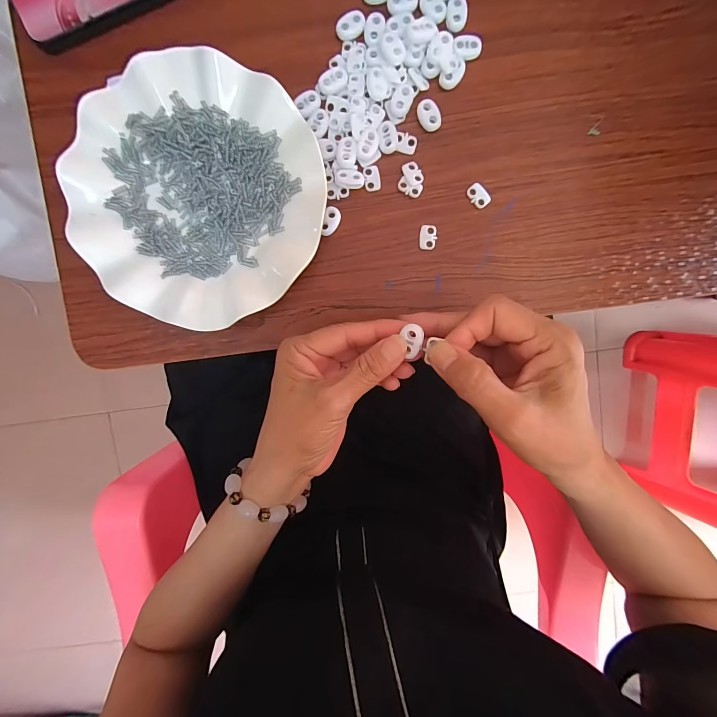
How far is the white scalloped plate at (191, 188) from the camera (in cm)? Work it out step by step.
Edges: (193, 47), (193, 331)
Physical size ~ 21.4 cm
Size in the image = 331 - 47 = 284 px
Focal length ~ 330 px
Distance = focal length * physical size / size in the image = 330 * 21.4 / 284 = 24.9 cm
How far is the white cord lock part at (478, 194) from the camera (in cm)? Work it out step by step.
Edges: (470, 185), (486, 207)
Physical size ~ 2.1 cm
Size in the image = sqrt((486 - 470)**2 + (207 - 185)**2) = 27 px
Distance = focal length * physical size / size in the image = 330 * 2.1 / 27 = 25.7 cm
